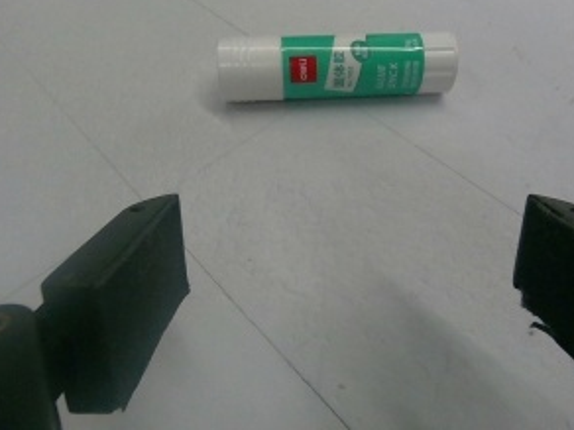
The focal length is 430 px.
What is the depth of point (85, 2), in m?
0.23
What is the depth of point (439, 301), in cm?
13.4
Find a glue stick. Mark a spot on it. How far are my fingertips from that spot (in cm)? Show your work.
Where the fingertips would meet: at (345, 226), depth ~ 11.2 cm
Glue stick: at (343, 65), depth ~ 16.8 cm
Forward = object depth - fingertip depth = 16.8 - 11.2 = 5.6 cm
Right of the fingertips ~ 0.4 cm
Down from the fingertips ~ -5.9 cm
Total distance = sqrt(forward**2 + right**2 + down**2) = sqrt(5.6**2 + 0.4**2 + (-5.9)**2) = 8.1 cm
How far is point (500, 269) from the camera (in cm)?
14.1
